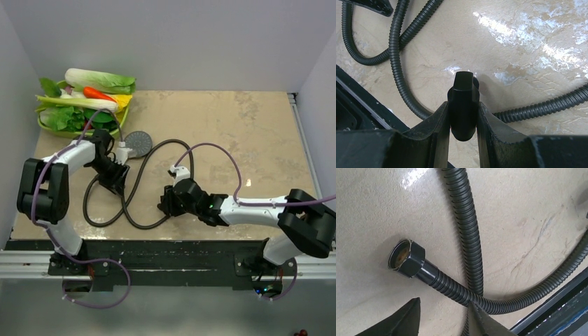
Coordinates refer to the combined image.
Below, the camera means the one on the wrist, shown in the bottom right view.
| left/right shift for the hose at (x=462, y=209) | 0.5 inches right |
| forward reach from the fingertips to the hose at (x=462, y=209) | 1.3 inches |
